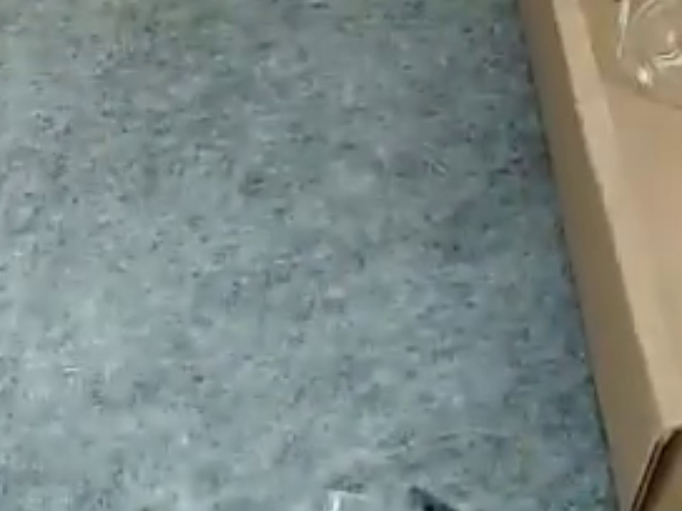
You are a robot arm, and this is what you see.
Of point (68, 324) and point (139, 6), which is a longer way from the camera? point (139, 6)
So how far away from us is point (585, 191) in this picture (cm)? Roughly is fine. about 22 cm
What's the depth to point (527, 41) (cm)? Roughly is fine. about 28 cm
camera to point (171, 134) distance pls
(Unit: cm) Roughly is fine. about 28 cm
